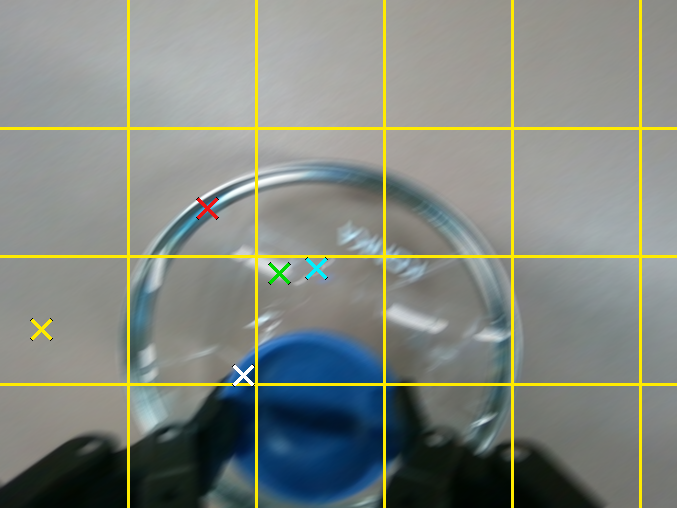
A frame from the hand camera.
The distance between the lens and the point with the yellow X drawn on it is 0.246 metres.
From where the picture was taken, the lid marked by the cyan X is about 0.204 metres away.
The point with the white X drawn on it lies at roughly 0.130 metres from the camera.
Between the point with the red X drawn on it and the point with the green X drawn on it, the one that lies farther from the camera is the point with the green X drawn on it.
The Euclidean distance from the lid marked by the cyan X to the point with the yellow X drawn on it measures 0.179 metres.
